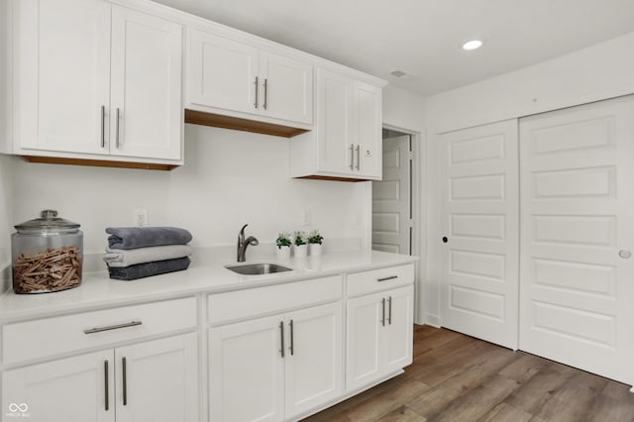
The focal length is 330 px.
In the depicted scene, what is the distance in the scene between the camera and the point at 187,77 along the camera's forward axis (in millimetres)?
1849

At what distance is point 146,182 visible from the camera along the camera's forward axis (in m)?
2.04

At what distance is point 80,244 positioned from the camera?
1.59 metres

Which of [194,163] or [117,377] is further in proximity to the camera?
[194,163]

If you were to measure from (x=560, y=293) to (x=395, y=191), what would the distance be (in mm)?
1812

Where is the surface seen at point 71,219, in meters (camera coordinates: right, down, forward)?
(-1.34, 0.05, 1.82)

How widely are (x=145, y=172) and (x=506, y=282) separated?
3.11 meters

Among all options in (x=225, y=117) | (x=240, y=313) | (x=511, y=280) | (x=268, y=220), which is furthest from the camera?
(x=511, y=280)

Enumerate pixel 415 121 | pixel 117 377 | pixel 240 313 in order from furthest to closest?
pixel 415 121
pixel 240 313
pixel 117 377

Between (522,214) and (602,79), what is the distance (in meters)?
1.16

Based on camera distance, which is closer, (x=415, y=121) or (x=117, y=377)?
(x=117, y=377)

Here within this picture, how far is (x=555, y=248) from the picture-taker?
276 centimetres

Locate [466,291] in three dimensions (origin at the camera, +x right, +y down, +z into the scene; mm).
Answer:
(1513, 819, 3387)

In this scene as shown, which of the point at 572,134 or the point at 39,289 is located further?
the point at 572,134

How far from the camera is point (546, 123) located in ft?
9.26

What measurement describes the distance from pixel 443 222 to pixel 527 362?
1.44 meters

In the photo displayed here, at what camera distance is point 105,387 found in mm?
1354

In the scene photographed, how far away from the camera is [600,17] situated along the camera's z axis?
2.16 m

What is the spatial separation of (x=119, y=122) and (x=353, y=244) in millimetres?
2062

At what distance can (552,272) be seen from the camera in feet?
9.14

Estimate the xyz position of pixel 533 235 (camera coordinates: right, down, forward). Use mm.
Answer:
(1879, 211, 2898)

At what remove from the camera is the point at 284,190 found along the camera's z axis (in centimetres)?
263

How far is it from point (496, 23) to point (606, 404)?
103 inches
